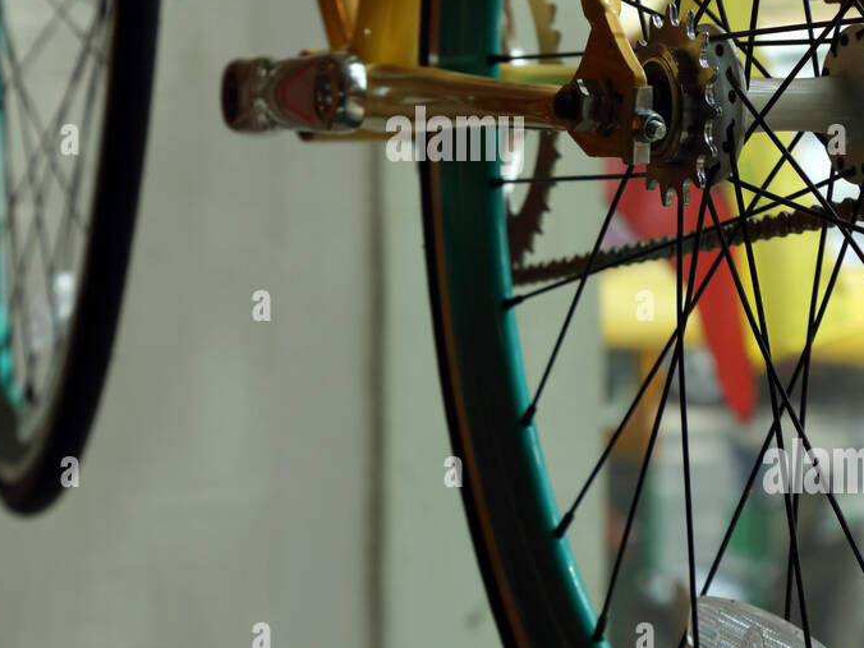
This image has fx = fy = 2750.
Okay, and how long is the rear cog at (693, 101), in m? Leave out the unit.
0.08
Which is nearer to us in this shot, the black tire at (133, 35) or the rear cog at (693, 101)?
rear cog
